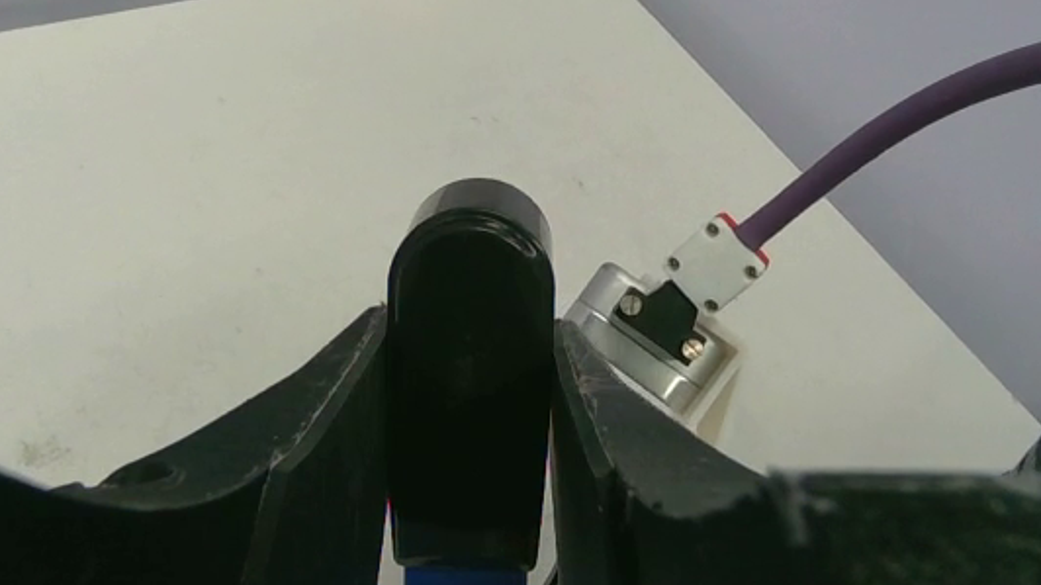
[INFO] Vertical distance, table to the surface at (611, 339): 23.2 cm
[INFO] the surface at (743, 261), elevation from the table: 26.9 cm
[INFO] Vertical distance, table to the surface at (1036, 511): 36.4 cm
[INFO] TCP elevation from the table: 26.4 cm
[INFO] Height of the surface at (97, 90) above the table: 0.0 cm
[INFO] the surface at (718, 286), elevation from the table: 26.2 cm
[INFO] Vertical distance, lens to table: 38.8 cm
